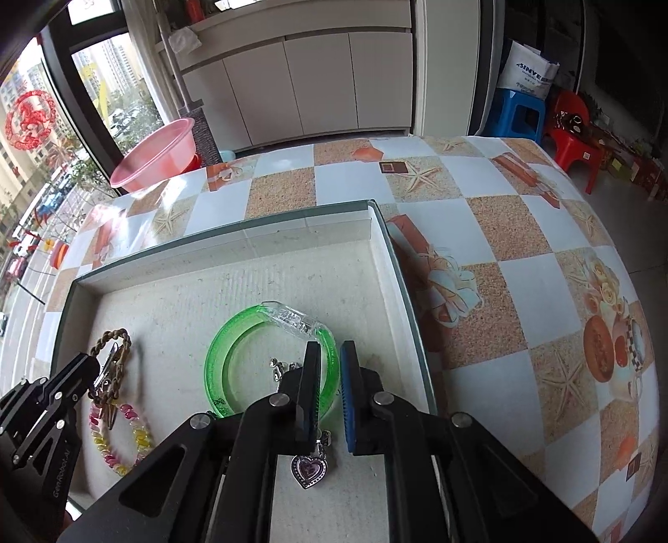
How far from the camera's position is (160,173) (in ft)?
2.128

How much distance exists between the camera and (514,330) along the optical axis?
0.421 feet

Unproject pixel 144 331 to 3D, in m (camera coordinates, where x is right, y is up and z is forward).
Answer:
(-0.140, -0.036, 0.158)

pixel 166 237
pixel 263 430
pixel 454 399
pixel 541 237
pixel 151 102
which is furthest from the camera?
pixel 151 102

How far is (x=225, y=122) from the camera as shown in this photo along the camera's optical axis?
1.063 meters

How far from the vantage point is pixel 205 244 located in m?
0.160

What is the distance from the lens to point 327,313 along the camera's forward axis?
15.1 cm

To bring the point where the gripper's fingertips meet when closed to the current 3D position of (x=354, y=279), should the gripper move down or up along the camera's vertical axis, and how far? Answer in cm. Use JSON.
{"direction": "up", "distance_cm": 4.0}

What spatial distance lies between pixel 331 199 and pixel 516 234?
0.513ft

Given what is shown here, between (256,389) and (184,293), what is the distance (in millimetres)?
93

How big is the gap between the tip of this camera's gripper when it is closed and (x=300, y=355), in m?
0.019

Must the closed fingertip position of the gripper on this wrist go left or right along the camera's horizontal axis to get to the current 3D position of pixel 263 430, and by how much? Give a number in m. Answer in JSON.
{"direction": "left", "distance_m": 0.019}

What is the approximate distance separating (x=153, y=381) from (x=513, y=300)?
0.816 ft

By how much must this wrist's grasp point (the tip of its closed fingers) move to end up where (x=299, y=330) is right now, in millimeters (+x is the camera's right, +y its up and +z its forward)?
(-16, 12, 6)

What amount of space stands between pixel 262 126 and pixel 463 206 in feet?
4.243

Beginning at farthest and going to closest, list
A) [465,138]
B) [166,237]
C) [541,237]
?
[465,138]
[166,237]
[541,237]

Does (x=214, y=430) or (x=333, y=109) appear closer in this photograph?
(x=214, y=430)

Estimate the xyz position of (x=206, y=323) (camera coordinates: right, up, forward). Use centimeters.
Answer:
(-8.0, -2.5, 15.6)

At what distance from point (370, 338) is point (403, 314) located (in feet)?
0.098

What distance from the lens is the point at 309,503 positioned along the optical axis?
0.315 ft

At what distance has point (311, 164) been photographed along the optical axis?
0.234 m

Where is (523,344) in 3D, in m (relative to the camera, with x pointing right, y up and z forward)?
(0.123, -0.037, 0.123)

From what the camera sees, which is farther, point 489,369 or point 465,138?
point 465,138

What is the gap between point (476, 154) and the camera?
21.9cm

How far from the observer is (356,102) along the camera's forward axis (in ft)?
3.370

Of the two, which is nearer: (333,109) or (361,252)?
(361,252)

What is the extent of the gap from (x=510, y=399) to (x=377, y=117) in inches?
53.90
